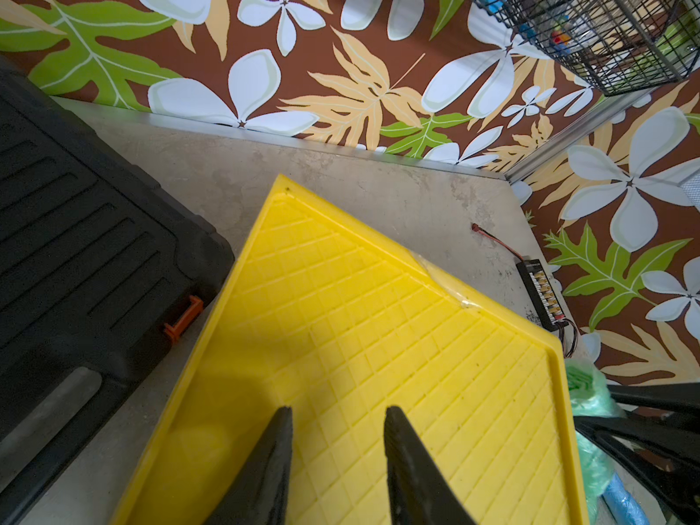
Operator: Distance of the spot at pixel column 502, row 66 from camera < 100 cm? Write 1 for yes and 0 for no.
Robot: 1
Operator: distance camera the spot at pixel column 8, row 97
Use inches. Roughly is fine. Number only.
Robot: 8
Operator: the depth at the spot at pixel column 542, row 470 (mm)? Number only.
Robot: 148
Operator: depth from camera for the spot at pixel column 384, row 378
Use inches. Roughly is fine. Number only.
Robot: 5
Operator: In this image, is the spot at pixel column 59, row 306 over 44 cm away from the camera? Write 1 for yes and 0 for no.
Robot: 0
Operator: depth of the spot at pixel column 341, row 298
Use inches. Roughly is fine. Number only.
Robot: 5
